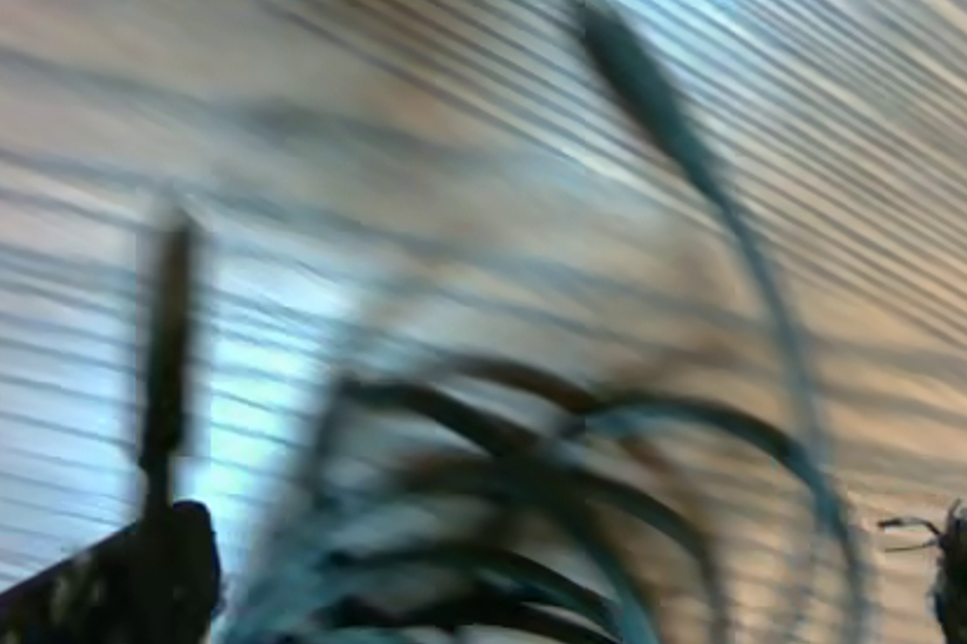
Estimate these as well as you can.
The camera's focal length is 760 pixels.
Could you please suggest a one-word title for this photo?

Cables

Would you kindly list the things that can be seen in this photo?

There are blurry looped dark cables, two slim dark plug-like ends, a striped light surface, and dark gripper parts at the lower edges.

Camera frame question: should the TCP go up or down to point at the slim plug seen at x=621, y=48?

up

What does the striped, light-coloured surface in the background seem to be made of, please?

Possibly wood

How much further along its pointing direction must the tool tip go to reach the level of the slim plug seen at x=621, y=48? Use inches.

2.7

